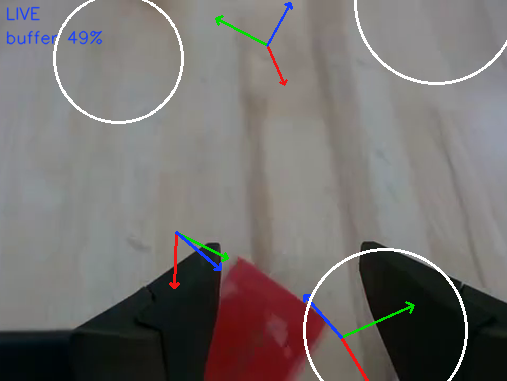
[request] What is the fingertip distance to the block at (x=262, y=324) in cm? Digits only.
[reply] 3.8
